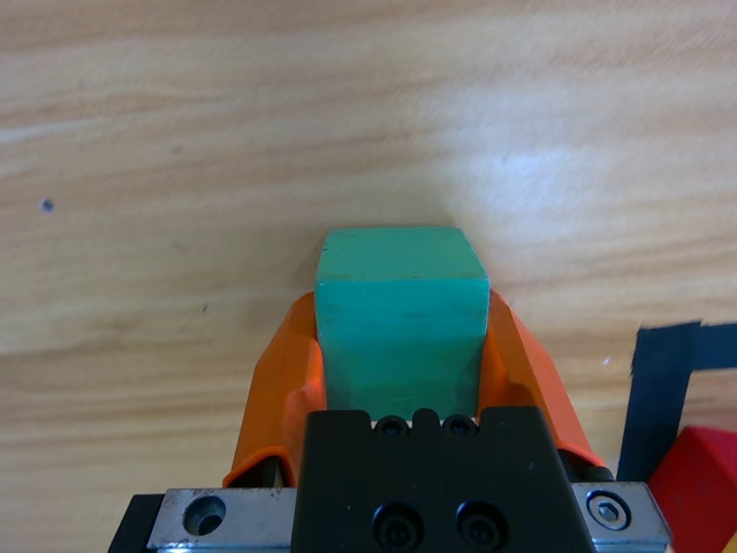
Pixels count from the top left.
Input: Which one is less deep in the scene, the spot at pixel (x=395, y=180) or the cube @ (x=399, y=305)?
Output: The cube @ (x=399, y=305)
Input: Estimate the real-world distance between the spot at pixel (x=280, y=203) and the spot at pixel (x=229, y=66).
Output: Approx. 40 mm
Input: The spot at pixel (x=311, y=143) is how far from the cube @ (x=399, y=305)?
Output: Approx. 56 mm
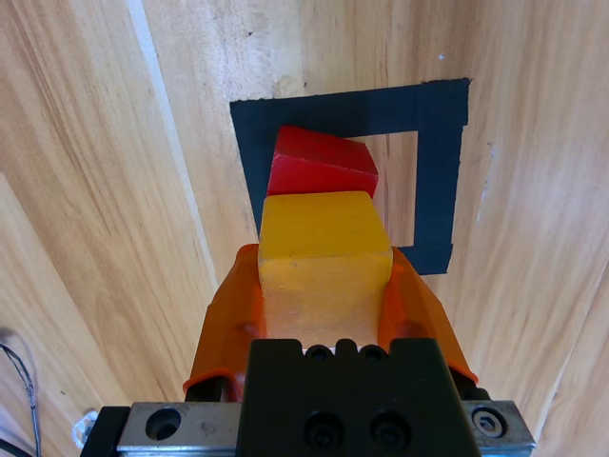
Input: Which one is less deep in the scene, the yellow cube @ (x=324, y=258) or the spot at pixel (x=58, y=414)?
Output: The yellow cube @ (x=324, y=258)
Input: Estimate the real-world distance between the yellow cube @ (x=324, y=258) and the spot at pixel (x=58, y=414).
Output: Approx. 291 mm
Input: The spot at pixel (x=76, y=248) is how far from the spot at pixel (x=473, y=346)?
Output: Approx. 246 mm
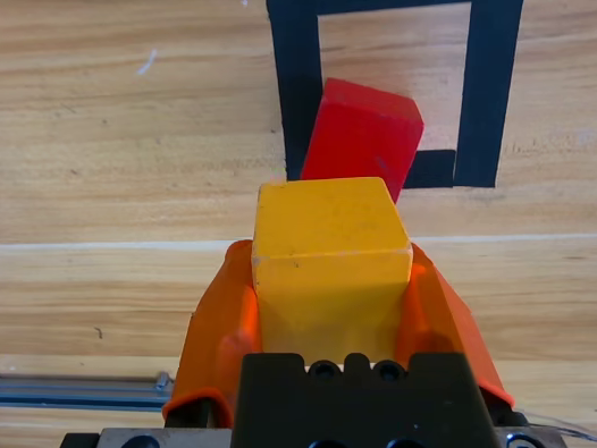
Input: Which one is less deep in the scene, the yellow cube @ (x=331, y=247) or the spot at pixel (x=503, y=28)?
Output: The yellow cube @ (x=331, y=247)
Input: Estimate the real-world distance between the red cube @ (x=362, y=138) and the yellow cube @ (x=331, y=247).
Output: Approx. 71 mm
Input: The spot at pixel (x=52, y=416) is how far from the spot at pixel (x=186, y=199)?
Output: Approx. 239 mm
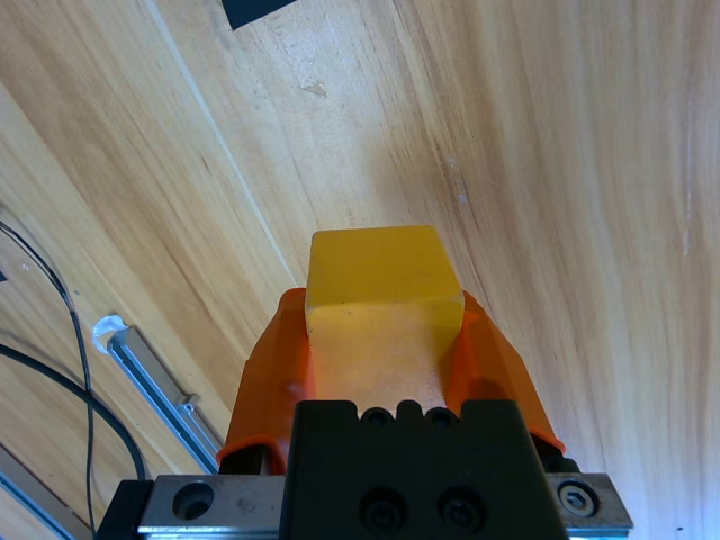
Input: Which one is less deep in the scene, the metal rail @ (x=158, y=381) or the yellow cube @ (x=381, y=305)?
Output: The yellow cube
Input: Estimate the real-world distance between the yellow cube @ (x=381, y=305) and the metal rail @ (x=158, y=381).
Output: Approx. 231 mm
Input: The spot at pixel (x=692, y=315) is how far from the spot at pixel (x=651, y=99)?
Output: Approx. 118 mm
